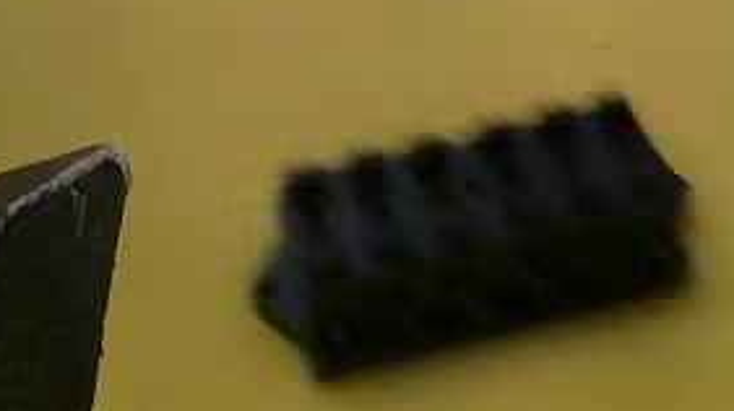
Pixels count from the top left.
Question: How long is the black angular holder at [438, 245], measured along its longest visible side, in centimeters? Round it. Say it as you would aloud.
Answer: Eleven centimetres

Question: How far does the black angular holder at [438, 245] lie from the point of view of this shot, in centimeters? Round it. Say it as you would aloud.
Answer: Twenty-three centimetres

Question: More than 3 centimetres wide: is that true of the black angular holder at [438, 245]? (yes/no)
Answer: Yes

